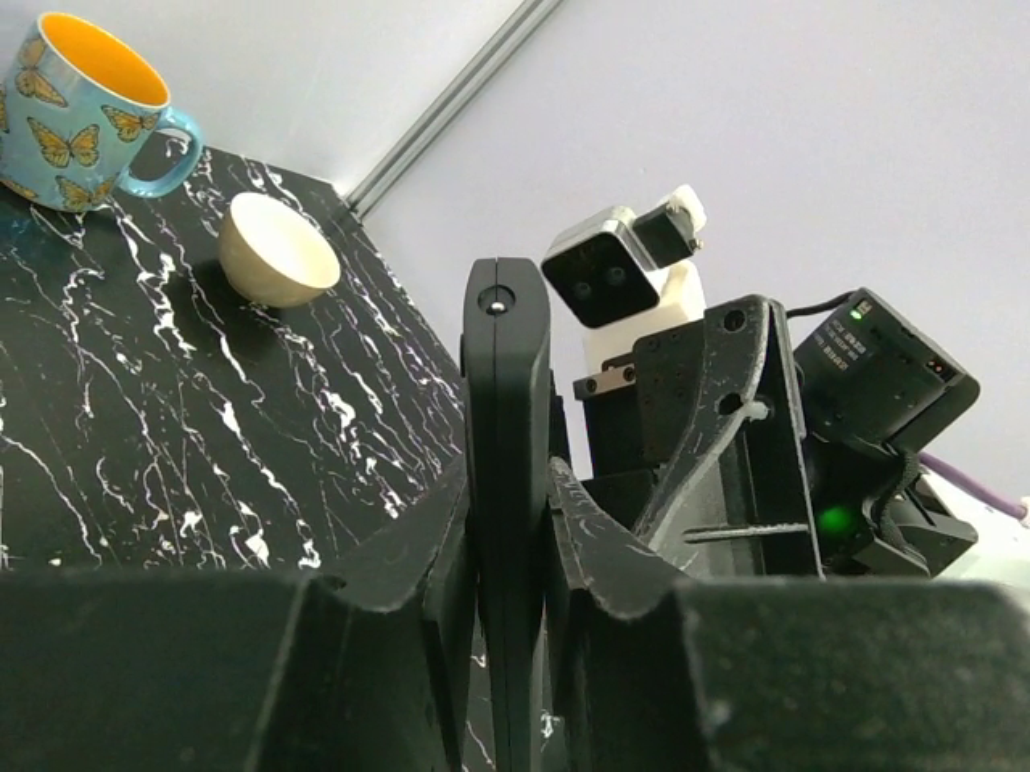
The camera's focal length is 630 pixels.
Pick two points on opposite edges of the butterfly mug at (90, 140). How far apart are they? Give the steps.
Real span ≈ 13.2 cm
Opposite edges: (57, 208), (134, 53)
Span in pixels = √((134 − 57)² + (208 − 53)²) = 173 px
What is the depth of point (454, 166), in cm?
88.8
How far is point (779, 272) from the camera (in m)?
0.74
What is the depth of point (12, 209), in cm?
44.6
